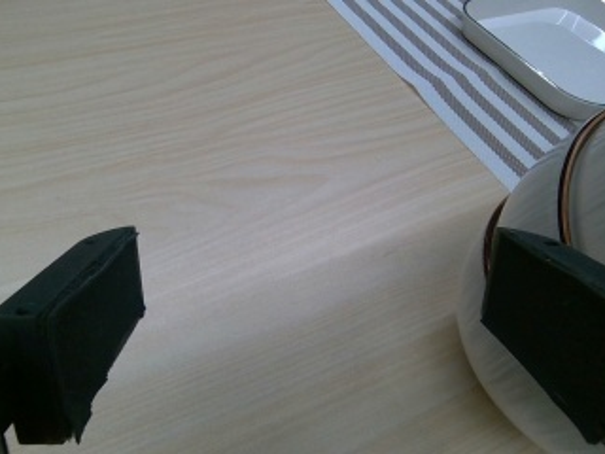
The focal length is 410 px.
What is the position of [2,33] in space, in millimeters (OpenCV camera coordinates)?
(-222, -144, 288)

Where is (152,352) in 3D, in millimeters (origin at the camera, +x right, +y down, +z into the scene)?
(-66, 55, 174)

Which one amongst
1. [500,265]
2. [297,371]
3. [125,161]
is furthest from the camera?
[125,161]

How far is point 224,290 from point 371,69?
21.3 centimetres

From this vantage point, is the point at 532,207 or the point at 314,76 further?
the point at 314,76

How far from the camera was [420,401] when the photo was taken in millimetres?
179

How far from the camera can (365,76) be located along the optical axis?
310mm

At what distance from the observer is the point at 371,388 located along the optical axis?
17.9 centimetres

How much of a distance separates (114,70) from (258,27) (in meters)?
0.121

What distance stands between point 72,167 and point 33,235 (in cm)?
4.7

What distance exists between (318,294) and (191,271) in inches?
2.48

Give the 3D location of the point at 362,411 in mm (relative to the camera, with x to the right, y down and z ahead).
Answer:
(24, 77, 173)

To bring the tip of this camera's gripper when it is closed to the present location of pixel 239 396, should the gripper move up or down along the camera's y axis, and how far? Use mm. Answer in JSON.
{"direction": "down", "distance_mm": 63}

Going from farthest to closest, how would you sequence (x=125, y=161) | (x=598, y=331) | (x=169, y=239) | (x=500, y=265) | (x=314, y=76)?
(x=314, y=76), (x=125, y=161), (x=169, y=239), (x=500, y=265), (x=598, y=331)

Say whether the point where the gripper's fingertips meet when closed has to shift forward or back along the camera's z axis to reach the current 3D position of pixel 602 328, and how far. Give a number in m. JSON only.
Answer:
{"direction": "back", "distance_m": 0.046}

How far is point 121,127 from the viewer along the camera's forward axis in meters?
0.248

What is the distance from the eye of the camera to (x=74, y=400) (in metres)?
0.065

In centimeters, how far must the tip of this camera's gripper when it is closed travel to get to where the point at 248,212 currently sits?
11.5

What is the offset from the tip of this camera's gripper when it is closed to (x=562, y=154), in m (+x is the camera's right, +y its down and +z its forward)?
(0.070, -0.028, 0.005)

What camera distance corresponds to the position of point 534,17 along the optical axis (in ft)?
1.286

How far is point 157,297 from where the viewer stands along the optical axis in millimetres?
188

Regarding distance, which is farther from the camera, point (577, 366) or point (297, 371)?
point (297, 371)

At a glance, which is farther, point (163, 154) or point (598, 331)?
point (163, 154)

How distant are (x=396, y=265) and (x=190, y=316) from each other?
0.351 ft

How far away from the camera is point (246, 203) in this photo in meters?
0.227

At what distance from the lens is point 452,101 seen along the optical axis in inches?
12.00

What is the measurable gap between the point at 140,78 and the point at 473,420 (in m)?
0.279
